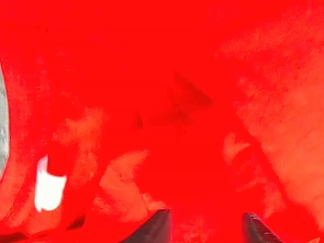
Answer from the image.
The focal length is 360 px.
Should you shift left or right to be lined up with the white neck label at x=50, y=184?
left
How far is it, along the gripper's heading, from the fingertips to the white neck label at x=50, y=184? (Unit: centimeters) A rough figure will do. Digits only.
4
